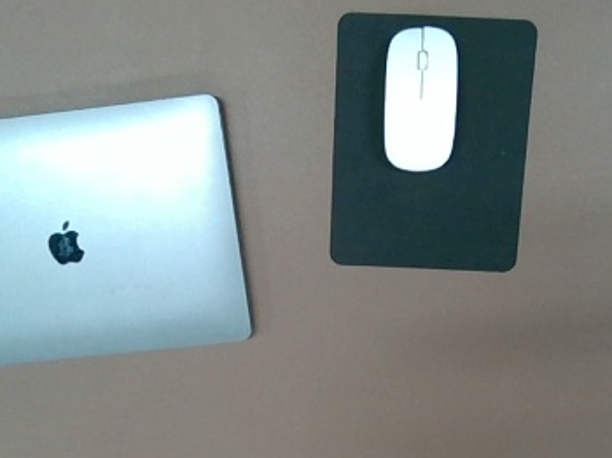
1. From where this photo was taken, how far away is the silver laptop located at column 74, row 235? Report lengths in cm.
The camera is 59 centimeters from the silver laptop located at column 74, row 235.
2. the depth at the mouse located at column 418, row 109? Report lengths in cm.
That's 55 centimeters.
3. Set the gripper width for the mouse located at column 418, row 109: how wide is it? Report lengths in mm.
Around 57 millimeters across.
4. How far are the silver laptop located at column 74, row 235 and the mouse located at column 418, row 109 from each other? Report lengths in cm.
31 centimeters
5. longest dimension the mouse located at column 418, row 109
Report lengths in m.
It's 0.11 meters long.
